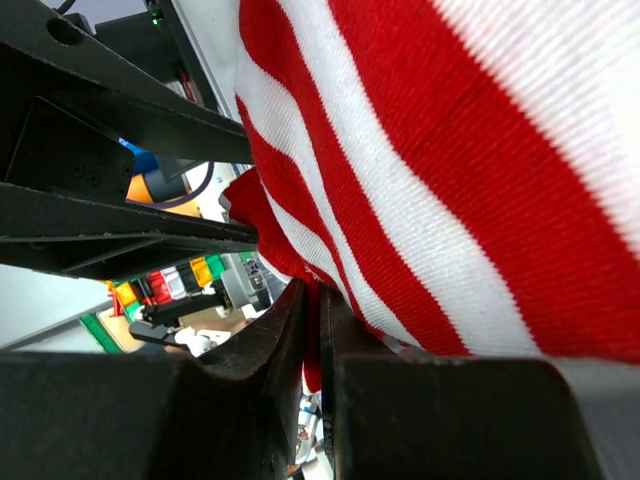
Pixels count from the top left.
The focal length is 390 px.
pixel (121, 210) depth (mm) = 126
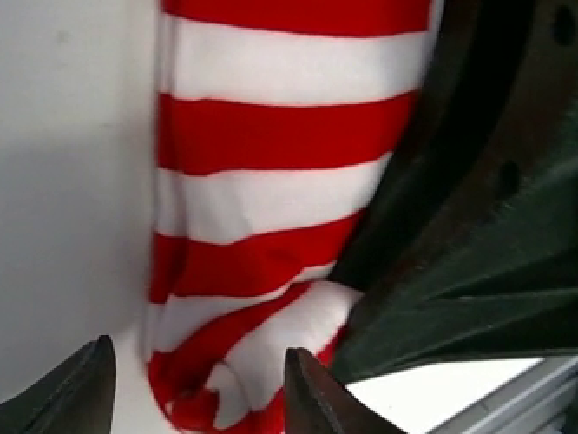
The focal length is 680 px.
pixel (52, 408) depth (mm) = 97
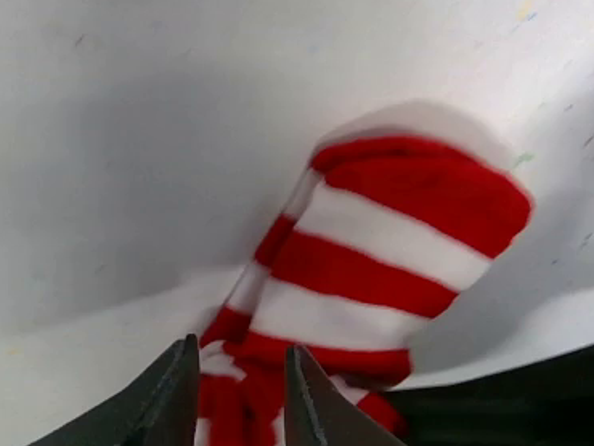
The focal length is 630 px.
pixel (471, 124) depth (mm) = 191
